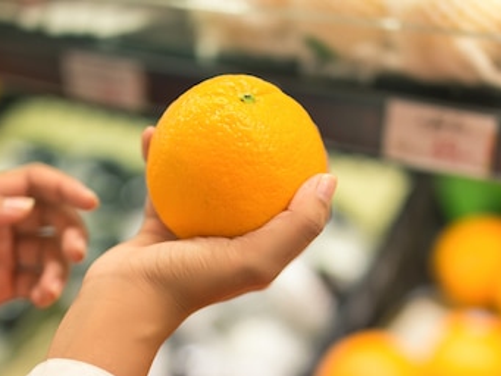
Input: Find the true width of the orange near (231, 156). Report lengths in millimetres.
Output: approx. 76 millimeters
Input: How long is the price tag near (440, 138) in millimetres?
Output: approx. 69 millimeters
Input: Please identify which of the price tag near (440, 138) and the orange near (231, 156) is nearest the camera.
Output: the orange
